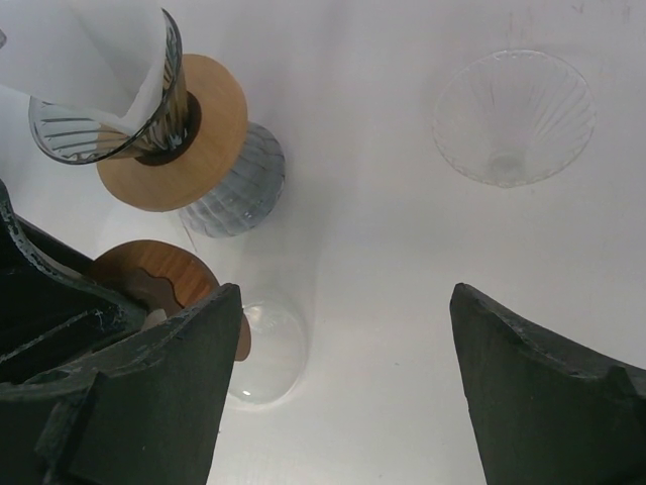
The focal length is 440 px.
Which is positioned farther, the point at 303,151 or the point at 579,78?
the point at 303,151

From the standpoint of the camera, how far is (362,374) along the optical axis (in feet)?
1.074

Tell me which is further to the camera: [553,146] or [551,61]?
[553,146]

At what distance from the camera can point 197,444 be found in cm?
10.7

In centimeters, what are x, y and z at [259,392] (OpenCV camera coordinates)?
(-5.0, 12.0, 35.0)

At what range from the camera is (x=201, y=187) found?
0.291 m

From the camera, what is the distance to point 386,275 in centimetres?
34.2

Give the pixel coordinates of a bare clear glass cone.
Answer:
[514, 115]

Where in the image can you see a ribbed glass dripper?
(81, 135)

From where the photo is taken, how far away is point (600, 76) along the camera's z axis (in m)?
0.327

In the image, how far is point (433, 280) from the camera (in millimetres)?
328

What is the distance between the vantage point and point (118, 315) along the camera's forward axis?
0.733ft

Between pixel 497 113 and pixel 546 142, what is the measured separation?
1.61 inches

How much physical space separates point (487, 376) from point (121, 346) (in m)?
0.086

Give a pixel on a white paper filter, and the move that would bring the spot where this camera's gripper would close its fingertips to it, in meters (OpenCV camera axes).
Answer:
(82, 52), offset (-0.156, -0.134, 0.126)

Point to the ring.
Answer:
(162, 278)

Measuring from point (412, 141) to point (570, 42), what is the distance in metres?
0.152

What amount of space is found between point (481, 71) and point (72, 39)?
0.849ft

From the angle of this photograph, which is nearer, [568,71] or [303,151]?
[568,71]

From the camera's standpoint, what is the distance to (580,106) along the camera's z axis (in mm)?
255

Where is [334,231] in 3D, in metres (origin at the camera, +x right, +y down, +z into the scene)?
(0.010, -0.009, 0.366)
